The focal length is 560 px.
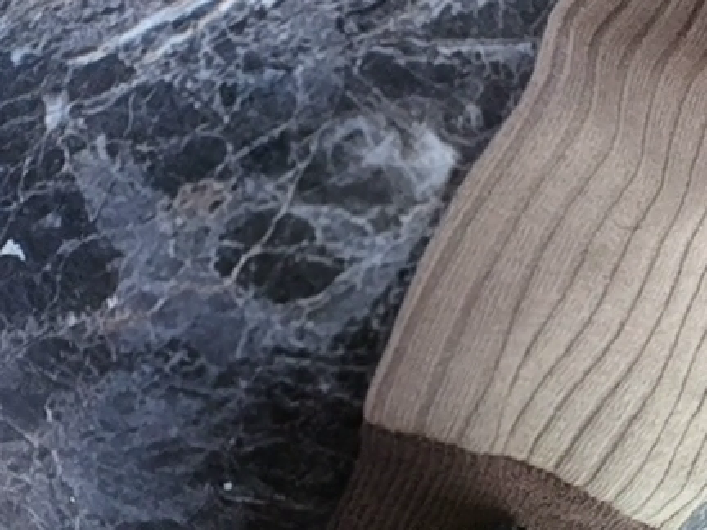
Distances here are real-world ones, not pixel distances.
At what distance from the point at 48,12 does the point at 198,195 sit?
0.044 m

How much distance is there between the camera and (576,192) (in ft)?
0.284

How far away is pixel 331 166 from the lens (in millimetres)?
89

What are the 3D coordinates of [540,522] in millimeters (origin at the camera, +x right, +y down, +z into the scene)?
(34, 47, 91)

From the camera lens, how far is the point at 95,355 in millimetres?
89

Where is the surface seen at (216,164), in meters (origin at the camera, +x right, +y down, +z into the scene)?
(-0.022, -0.016, 0.087)

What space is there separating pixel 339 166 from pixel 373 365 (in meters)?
0.033

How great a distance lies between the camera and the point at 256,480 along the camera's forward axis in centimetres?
9.4

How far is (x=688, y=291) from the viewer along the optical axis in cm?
8.9

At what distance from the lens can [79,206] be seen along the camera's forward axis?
0.086 m

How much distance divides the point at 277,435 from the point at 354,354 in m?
0.020

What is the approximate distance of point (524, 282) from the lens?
87 mm

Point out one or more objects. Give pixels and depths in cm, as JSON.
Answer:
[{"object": "tan sock", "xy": [625, 291], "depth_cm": 8.8}, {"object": "marble table", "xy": [100, 193], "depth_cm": 8.6}]

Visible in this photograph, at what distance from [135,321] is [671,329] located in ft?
0.306

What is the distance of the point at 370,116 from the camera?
88 mm
